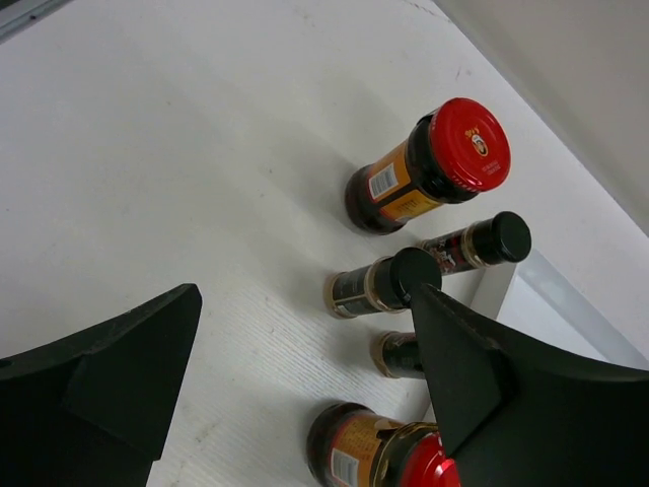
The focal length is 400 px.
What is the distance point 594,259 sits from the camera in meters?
0.507

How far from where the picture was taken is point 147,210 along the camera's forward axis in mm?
293

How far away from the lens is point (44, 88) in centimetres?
28.2

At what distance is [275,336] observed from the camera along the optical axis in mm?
312

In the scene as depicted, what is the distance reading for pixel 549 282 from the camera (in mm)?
427

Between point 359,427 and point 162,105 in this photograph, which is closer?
point 359,427

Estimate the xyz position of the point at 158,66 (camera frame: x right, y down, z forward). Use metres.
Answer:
(-0.130, -0.150, 0.322)

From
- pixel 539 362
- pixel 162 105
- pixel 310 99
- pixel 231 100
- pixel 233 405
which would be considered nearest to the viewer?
pixel 539 362

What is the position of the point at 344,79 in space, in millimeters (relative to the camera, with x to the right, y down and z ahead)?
(28, -172, 399)

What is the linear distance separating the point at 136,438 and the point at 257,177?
10.23 inches

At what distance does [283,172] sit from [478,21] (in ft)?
1.209

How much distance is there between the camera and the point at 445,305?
11.5cm

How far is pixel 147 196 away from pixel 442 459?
0.848ft

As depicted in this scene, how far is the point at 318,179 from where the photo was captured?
361mm

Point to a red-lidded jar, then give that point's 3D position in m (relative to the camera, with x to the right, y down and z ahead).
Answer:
[426, 167], at (0.073, -0.054, 0.264)

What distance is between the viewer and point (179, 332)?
131 millimetres

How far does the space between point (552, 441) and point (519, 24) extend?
1.858ft

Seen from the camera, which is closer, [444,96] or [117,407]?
[117,407]
